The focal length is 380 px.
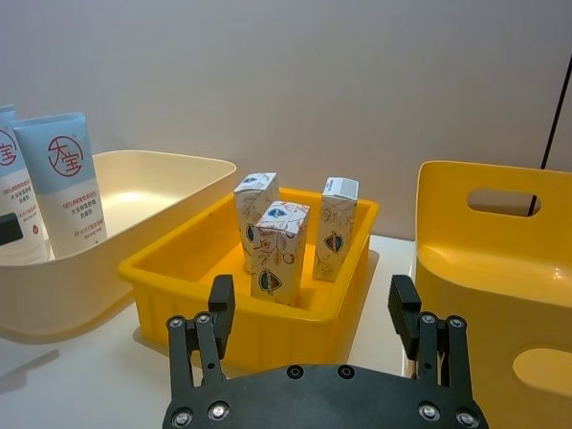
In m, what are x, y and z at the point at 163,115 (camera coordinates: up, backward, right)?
(0.158, -0.597, -0.195)

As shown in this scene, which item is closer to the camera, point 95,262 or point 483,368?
point 483,368

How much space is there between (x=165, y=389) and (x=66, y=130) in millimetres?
253

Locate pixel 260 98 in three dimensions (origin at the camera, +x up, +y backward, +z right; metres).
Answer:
(0.163, -0.525, -0.035)

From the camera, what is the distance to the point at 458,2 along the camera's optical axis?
40.3 cm

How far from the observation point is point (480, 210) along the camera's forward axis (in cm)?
46.9

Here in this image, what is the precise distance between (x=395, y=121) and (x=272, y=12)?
8.27 inches

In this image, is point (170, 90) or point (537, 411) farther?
point (170, 90)

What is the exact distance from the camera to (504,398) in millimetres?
223

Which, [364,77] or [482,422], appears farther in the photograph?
[364,77]

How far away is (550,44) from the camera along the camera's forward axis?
15.22 inches

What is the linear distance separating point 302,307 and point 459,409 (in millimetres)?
270

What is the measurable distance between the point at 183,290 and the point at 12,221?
12.2 centimetres

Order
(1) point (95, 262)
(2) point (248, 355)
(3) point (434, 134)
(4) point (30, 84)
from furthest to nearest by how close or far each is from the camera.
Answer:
(4) point (30, 84)
(3) point (434, 134)
(1) point (95, 262)
(2) point (248, 355)

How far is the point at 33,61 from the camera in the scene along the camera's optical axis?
2.156ft

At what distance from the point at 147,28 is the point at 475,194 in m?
0.514

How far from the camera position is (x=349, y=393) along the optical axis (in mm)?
111

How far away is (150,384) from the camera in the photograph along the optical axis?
28.5 cm

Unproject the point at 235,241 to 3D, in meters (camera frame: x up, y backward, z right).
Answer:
(-0.035, -0.478, -0.063)

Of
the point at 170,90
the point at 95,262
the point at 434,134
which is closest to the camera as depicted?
the point at 95,262

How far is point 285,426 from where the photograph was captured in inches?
4.07

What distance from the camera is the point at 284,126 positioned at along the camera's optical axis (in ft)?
1.733

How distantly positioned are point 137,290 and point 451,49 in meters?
0.413
